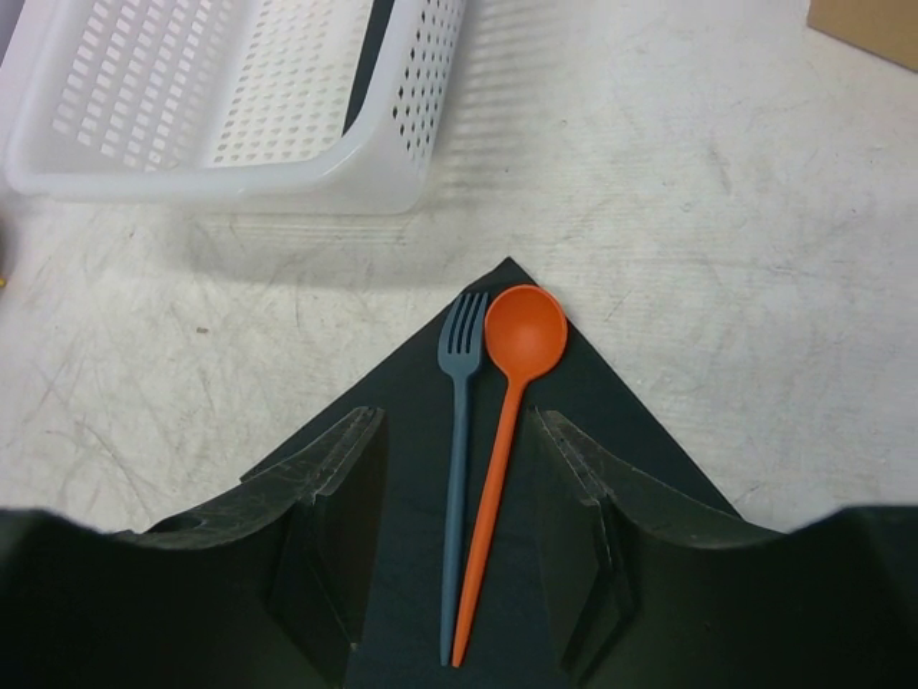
To center on the orange spoon, the arm must translate right.
Ignoring sideways offset, the slate-blue fork is ahead of the fingertips along the gripper's pointing direction by 96 mm.
